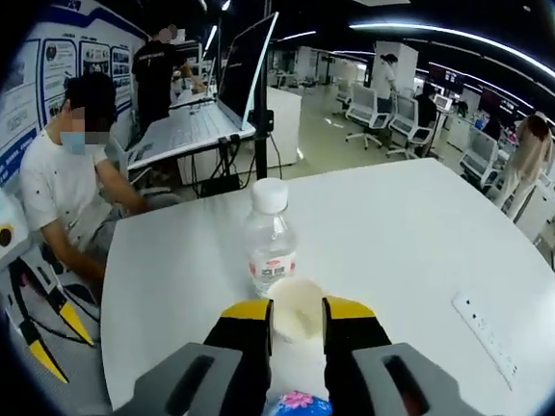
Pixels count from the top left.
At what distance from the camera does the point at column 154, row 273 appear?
28.5cm
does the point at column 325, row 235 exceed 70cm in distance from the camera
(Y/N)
N
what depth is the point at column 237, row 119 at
37.6cm
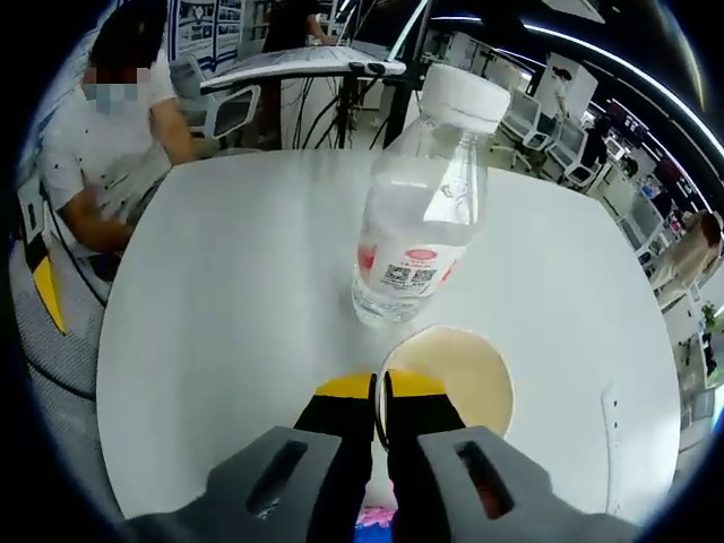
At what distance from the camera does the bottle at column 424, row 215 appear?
8.7cm
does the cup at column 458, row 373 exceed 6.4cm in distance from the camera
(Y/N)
Y
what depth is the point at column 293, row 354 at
15.8cm
